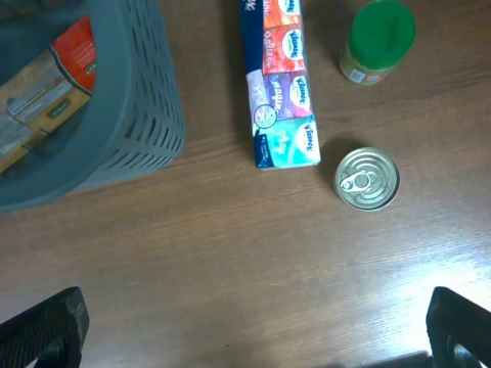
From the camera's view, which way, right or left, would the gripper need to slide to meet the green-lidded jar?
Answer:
right
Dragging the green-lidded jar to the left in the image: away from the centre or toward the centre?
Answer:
toward the centre
